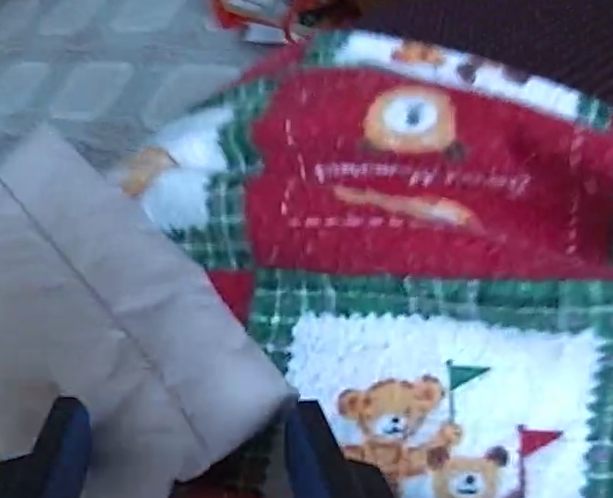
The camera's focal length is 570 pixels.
<question>Okay, how far behind the spot at pixel column 119, row 133 does the spot at pixel column 33, row 7 sit (cm)?</question>
<answer>roughly 46.0 centimeters</answer>
<question>I want to know how far the spot at pixel column 17, row 368 is from the spot at pixel column 163, row 71. Use cm.</question>
<answer>roughly 123.2 centimeters</answer>
<question>What's the range from the camera to the spot at pixel column 17, row 368 (cm)?</question>
<answer>roughly 13.6 centimeters</answer>
<question>is the spot at pixel column 156, row 3 nearer to camera compared to the spot at pixel column 31, row 364
Yes or no?</question>
<answer>no</answer>
<question>What's the depth to the spot at pixel column 562, row 411 (cm)?</question>
<answer>roughly 12.7 centimeters</answer>
<question>The spot at pixel column 163, row 71 closer than 60 centimeters to the lens? Yes or no?</question>
<answer>no</answer>
<question>Give the 3D distance separating the spot at pixel column 31, row 364 and the spot at pixel column 156, row 3. Use cm.</question>
<answer>roughly 150.0 centimeters</answer>
